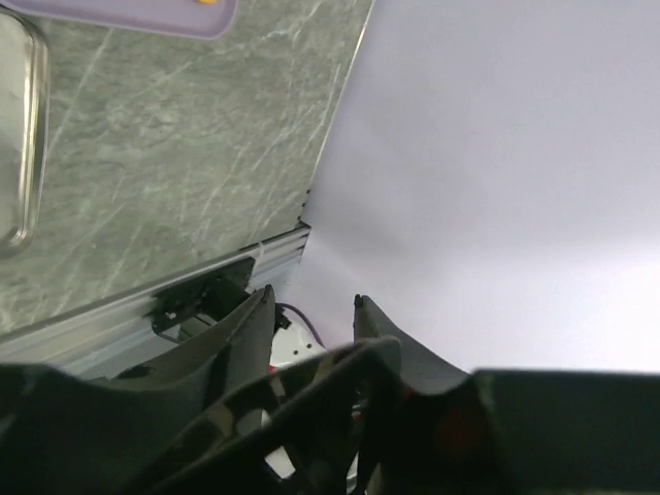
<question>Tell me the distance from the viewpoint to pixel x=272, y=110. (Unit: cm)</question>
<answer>Roughly 54.5cm from the viewpoint.</answer>
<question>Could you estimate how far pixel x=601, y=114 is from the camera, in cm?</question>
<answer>I'd say 57.7cm.</answer>
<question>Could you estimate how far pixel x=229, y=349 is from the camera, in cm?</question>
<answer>8.9cm from the camera.</answer>
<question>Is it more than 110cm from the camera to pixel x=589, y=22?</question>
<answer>No.</answer>
